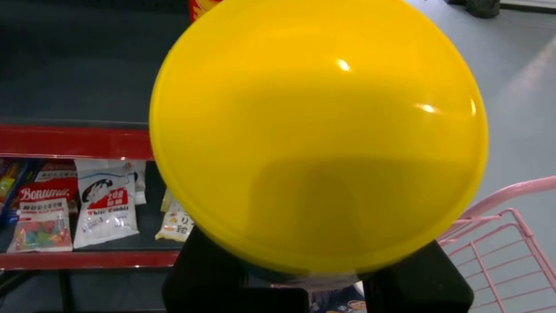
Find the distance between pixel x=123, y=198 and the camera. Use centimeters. 68.9 cm, roughly.
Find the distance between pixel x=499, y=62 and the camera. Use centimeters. 239.2 cm, roughly.
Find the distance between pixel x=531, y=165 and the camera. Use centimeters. 177.3 cm, roughly.
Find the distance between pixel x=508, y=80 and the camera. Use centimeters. 226.0 cm, roughly.
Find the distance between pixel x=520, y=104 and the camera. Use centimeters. 210.7 cm, roughly.
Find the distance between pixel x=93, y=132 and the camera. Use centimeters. 34.3 cm, roughly.
